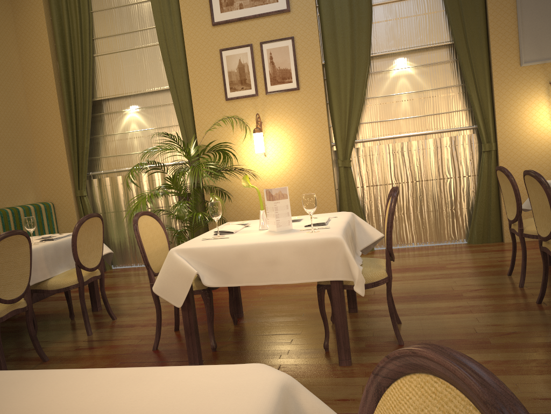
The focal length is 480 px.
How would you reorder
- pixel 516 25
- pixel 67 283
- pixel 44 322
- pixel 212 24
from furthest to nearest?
pixel 212 24 → pixel 516 25 → pixel 44 322 → pixel 67 283

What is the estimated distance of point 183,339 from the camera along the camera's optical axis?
136 inches

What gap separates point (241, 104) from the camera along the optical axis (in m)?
5.83

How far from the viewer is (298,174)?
5781 millimetres

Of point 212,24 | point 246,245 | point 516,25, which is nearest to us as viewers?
point 246,245

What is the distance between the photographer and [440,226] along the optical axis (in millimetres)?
5678

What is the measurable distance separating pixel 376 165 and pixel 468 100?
1.27 m

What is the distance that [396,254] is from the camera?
5.41 m

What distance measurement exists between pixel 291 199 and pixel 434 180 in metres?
1.71

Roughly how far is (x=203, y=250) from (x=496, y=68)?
4125mm

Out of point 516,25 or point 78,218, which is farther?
point 78,218

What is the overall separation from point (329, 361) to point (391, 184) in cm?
336

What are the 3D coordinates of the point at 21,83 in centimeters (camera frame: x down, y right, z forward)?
(-164, -339, 637)

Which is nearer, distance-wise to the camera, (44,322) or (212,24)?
(44,322)

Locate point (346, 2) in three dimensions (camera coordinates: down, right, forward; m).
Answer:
(-2.33, 0.81, 5.44)

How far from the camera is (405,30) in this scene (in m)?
5.47

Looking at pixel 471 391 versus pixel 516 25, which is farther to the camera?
pixel 516 25

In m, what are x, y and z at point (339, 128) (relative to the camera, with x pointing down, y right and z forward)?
(-0.93, 0.75, 5.64)

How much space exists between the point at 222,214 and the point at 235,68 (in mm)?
1807

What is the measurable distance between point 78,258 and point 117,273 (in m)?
2.60

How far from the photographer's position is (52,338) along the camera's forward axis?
3.84 meters

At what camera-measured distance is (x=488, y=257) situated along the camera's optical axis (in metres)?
4.80

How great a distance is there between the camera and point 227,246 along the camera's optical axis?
2.73m
